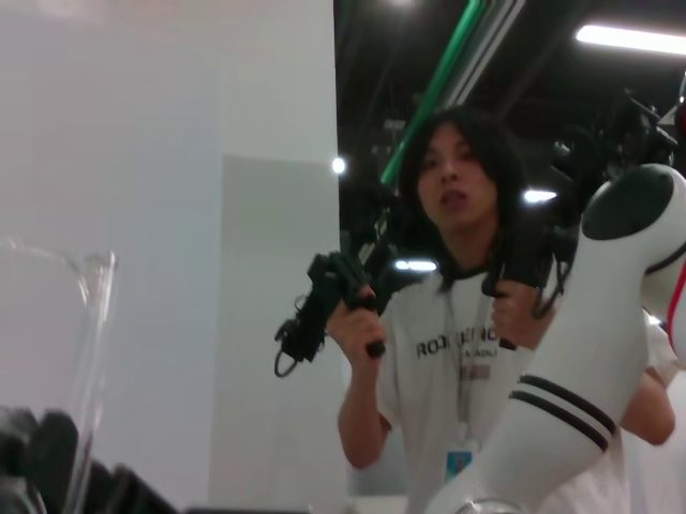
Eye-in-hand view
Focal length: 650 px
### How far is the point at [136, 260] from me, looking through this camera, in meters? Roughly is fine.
0.84

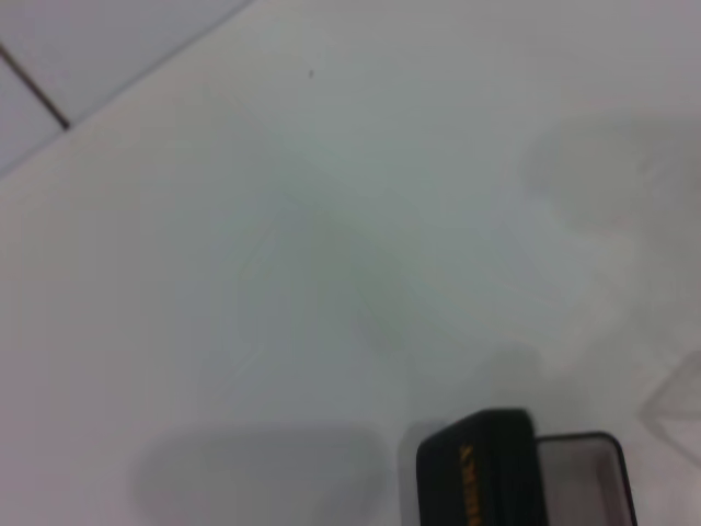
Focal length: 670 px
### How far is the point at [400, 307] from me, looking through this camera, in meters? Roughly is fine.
0.31

